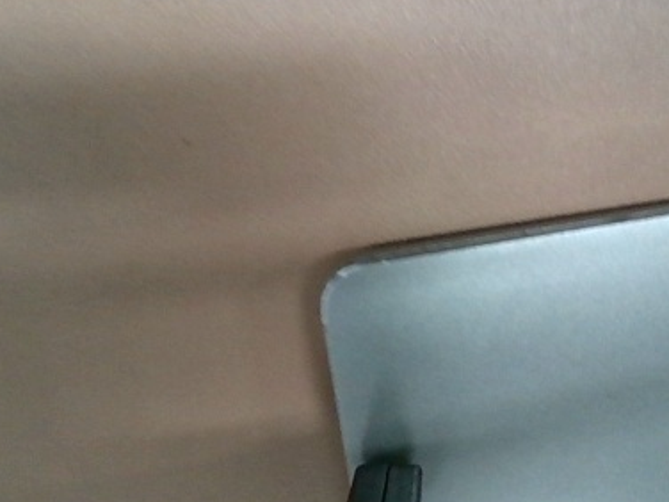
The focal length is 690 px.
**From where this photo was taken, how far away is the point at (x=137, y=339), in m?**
0.159

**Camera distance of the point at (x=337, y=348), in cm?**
15.7

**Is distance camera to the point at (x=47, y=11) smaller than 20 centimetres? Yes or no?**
yes

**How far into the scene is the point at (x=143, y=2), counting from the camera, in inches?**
5.4

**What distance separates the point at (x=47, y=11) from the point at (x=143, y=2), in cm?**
1.7

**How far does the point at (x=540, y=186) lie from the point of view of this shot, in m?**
0.154

